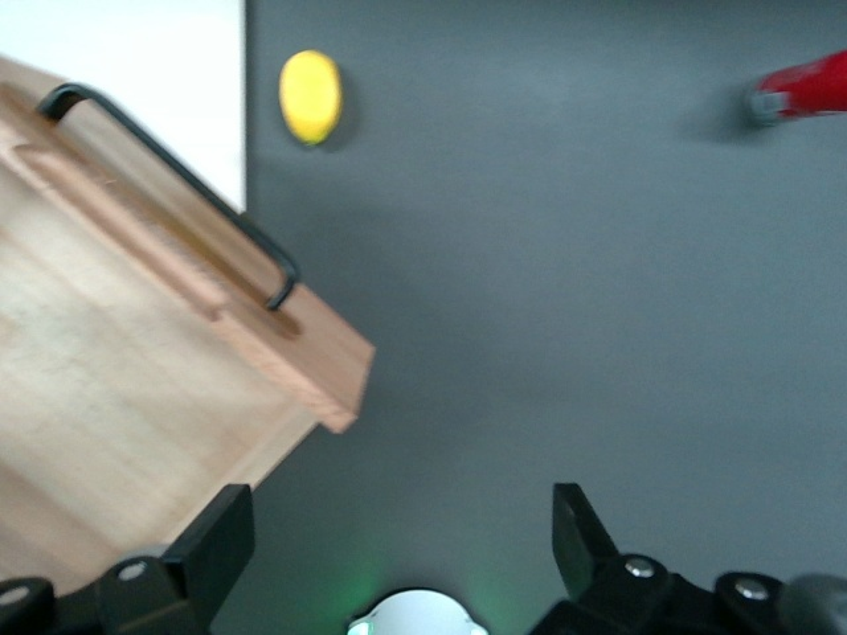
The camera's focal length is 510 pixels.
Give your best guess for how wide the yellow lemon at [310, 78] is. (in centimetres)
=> 5.9 cm
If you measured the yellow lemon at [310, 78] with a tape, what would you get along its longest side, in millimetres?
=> 86 mm
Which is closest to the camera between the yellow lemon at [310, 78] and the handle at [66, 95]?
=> the handle
